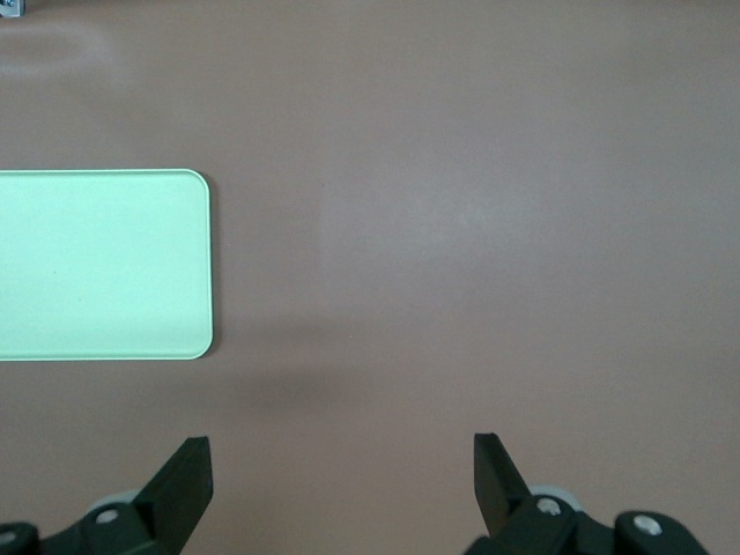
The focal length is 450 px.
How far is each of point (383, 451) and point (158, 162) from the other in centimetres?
52.2

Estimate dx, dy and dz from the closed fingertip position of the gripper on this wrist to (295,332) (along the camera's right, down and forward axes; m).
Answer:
(-0.100, 0.016, 0.475)

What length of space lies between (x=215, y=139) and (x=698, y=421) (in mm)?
802

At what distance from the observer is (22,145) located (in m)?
0.626

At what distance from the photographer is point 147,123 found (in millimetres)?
625

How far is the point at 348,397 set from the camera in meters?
0.643

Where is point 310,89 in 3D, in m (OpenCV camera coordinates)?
(-0.087, -0.265, 0.622)

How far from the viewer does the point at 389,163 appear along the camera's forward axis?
62.6 cm

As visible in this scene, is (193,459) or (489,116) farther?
(489,116)

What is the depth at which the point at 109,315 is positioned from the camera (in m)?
0.636

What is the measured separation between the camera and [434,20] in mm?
617

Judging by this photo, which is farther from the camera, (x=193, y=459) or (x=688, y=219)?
(x=688, y=219)

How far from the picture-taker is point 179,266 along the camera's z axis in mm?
632

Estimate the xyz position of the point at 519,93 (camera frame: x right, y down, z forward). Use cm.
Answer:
(20.5, -26.0, 62.1)

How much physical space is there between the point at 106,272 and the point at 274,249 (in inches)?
9.52

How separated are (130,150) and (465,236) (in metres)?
0.488

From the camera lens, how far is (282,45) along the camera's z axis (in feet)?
2.031

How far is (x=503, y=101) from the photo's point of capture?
24.48 inches

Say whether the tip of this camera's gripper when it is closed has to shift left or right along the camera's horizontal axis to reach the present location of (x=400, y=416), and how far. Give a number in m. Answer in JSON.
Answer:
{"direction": "right", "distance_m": 0.051}

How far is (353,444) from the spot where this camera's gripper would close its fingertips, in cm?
51.5

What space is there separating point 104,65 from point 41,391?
47.6 centimetres

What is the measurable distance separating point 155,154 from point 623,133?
25.96 inches

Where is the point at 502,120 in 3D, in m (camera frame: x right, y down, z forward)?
(0.181, -0.222, 0.623)

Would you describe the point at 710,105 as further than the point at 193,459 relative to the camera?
Yes

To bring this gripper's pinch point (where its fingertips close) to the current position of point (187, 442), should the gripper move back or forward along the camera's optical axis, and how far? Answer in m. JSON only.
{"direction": "back", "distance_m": 0.023}
